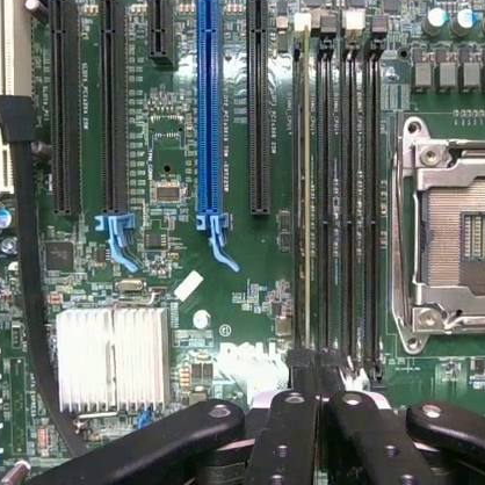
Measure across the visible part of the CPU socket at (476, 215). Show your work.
Physical span ≈ 8.3 cm
Endpoints: (476, 141), (478, 332)
Span in the image = √((478 − 476)² + (332 − 141)²) = 191 px
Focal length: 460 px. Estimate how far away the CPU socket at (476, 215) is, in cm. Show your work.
Depth = focal length × physical span / span in the image = 460 × 8.3 / 191 = 20.0 cm
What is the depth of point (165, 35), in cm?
18.8
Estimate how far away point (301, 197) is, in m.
0.198
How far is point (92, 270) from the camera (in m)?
0.199
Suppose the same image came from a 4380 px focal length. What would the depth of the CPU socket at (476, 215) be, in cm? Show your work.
Depth = focal length × physical span / span in the image = 4380 × 8.3 / 191 = 190.3 cm
